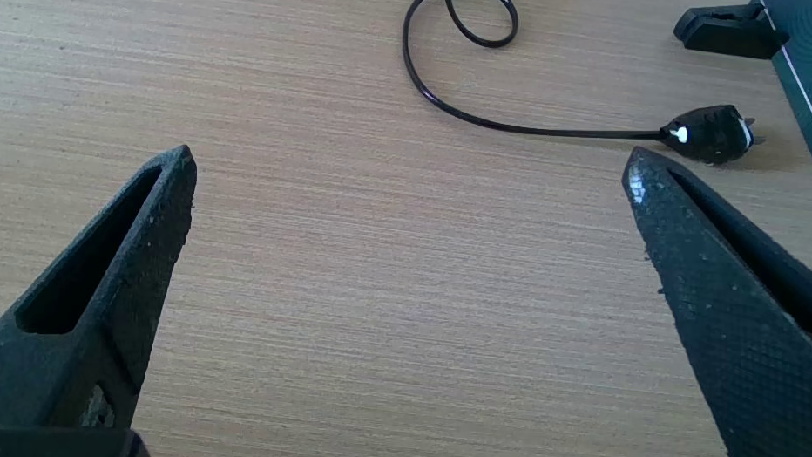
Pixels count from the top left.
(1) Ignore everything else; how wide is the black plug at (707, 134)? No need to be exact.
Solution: about 3 cm
